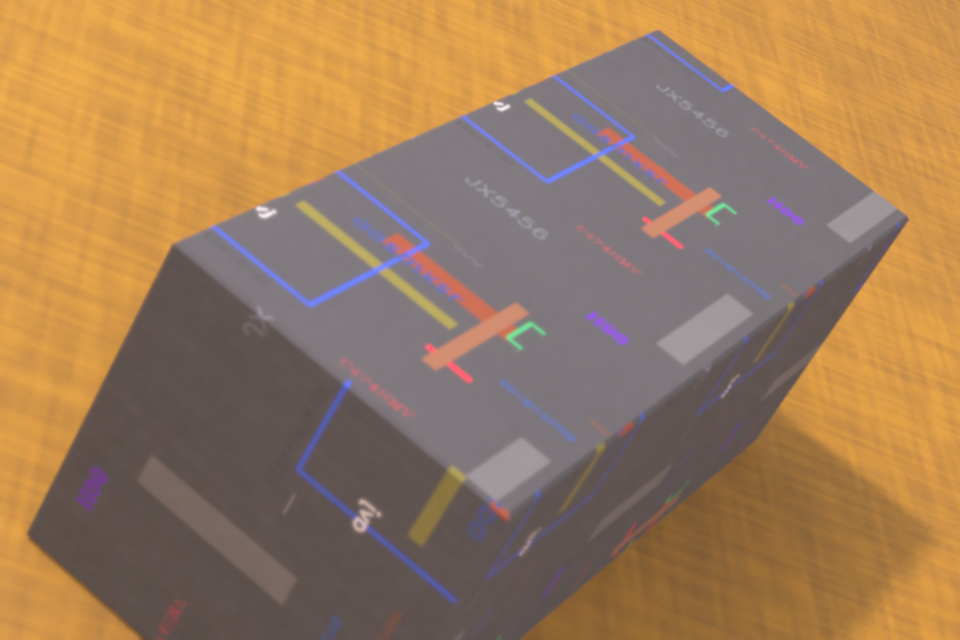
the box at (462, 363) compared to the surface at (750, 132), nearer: the box at (462, 363)
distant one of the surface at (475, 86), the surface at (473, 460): the surface at (475, 86)
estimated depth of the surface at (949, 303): 72.0 cm
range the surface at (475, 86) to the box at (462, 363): 26.3 cm
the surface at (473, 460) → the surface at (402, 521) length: 1.6 cm
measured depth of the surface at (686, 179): 53.2 cm
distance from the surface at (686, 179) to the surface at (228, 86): 14.4 cm
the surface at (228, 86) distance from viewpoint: 62.3 cm
